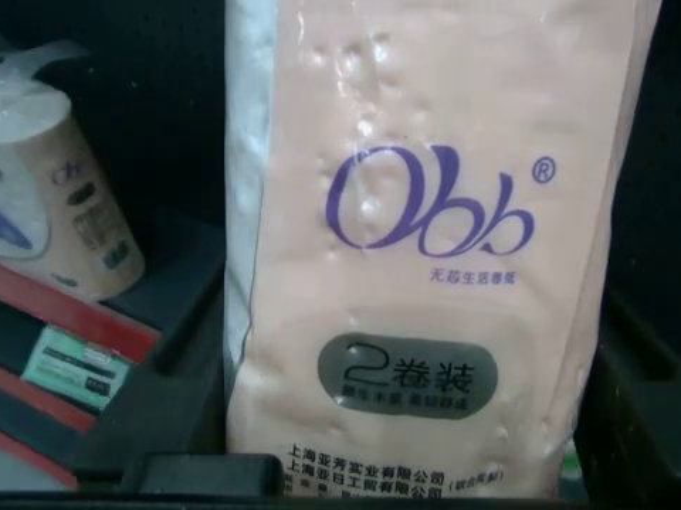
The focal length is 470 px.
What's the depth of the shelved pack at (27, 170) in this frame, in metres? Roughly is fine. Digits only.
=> 0.34
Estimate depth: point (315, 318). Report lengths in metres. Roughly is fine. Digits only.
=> 0.08
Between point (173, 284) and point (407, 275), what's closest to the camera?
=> point (407, 275)
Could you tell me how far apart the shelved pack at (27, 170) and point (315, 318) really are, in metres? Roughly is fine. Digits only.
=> 0.34
